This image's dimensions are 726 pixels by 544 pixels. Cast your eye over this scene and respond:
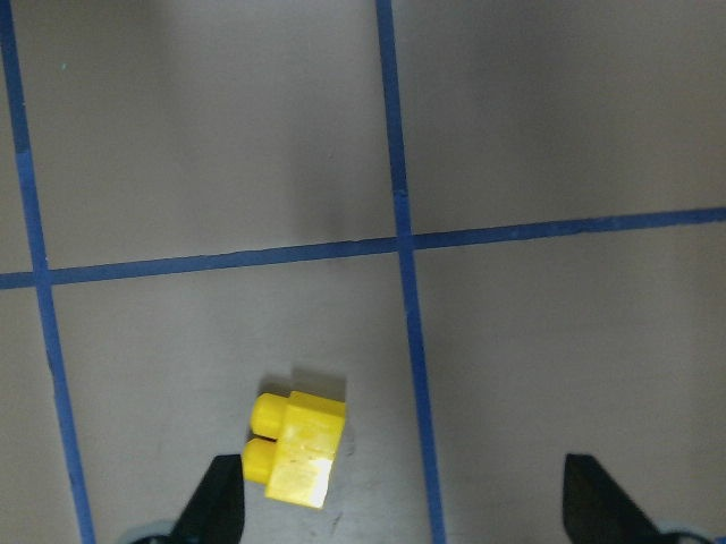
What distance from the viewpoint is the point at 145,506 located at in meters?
0.332

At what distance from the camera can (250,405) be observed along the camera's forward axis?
32.8 centimetres

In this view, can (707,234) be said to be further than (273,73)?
Yes

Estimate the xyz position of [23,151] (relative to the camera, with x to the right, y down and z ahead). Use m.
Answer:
(-0.201, -0.072, 0.308)

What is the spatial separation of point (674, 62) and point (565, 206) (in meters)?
0.108

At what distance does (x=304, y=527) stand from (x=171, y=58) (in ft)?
0.980

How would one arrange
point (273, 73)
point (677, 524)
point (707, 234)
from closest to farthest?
point (273, 73) → point (707, 234) → point (677, 524)

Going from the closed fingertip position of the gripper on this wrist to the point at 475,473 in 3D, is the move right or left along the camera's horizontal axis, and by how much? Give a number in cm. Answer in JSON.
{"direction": "right", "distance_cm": 5.8}

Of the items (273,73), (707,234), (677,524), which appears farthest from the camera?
(677,524)

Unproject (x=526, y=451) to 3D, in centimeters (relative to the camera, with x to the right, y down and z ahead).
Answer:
(10.4, 11.5, 34.0)

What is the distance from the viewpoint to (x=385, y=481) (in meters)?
0.337

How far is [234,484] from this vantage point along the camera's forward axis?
5.33 inches

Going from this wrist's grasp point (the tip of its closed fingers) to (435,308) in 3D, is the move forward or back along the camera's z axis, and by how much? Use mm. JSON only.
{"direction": "forward", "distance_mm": 166}

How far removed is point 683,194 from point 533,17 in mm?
142

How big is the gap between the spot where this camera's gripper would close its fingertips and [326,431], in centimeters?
16.4

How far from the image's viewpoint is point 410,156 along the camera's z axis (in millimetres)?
316

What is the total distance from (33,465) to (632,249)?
0.396m

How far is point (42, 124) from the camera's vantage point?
0.304 meters

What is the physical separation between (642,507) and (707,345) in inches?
4.54

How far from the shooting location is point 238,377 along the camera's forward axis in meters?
0.326

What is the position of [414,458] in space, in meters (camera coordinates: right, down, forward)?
(0.031, 0.118, 0.337)

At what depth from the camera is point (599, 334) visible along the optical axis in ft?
1.094

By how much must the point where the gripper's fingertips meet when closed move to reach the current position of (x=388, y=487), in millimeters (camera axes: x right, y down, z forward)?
(2, 80, 177)

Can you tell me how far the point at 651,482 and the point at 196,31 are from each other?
40.1cm

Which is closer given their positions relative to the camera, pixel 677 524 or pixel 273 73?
pixel 273 73

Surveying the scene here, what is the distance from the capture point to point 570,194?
0.322 meters

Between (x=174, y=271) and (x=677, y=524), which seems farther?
(x=677, y=524)
